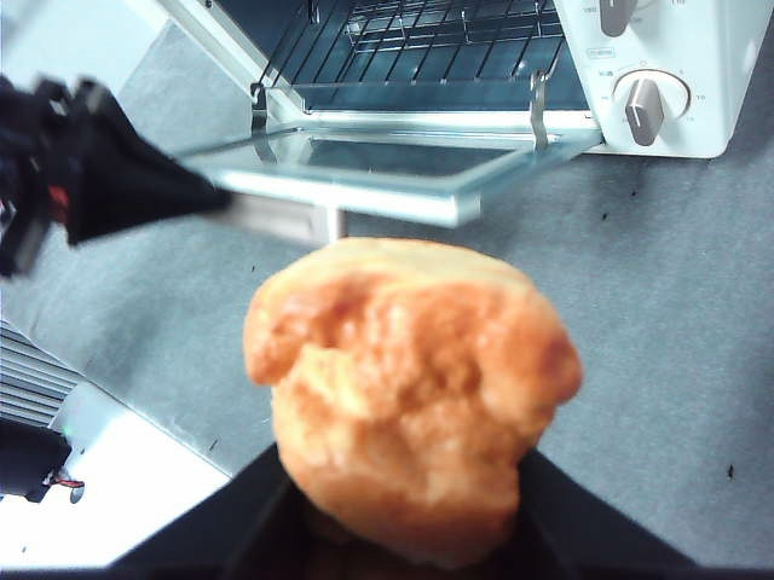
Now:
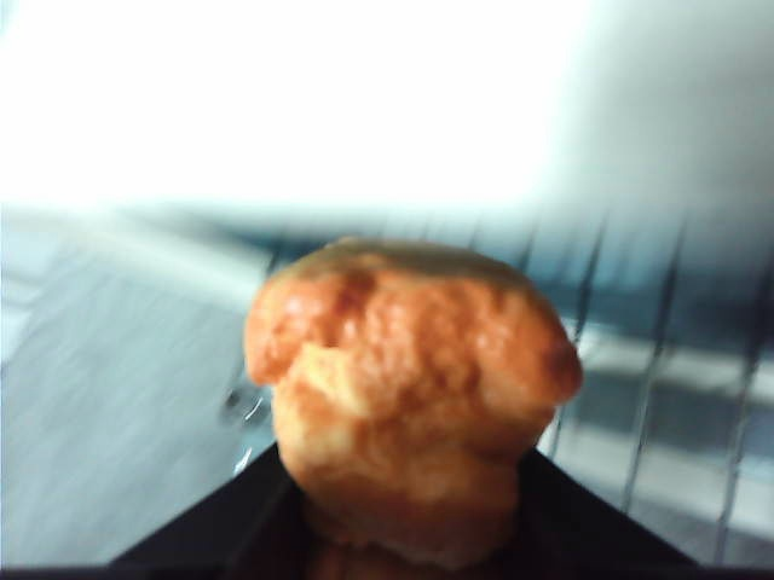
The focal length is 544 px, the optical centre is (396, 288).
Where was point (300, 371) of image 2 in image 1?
moved
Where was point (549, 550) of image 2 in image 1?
on the gripper
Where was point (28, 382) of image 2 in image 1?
hidden
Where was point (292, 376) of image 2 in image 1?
moved
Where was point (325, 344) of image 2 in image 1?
moved
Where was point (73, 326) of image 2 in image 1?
hidden
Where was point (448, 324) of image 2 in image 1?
moved
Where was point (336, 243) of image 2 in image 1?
moved
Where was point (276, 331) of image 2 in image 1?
moved
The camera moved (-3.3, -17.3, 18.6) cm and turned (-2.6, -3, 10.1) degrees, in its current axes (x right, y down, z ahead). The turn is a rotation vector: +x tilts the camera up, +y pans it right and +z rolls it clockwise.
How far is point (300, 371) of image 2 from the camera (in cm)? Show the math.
Same point in image 1: it moved, so can't triangulate
Depth: about 7.8 cm
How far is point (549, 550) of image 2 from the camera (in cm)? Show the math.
Same point in image 1: it moves with the camera, so can't triangulate
Depth: about 7.2 cm
